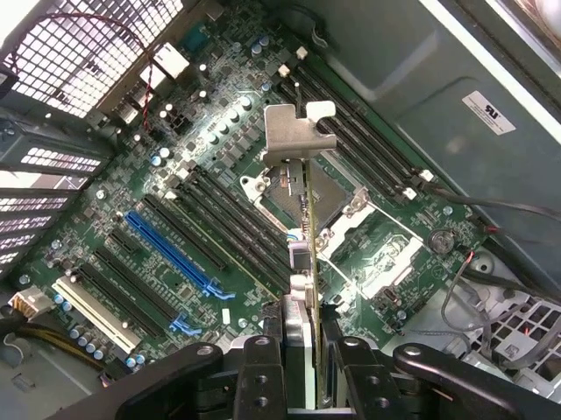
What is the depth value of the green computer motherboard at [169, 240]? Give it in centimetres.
approx. 29.6 cm

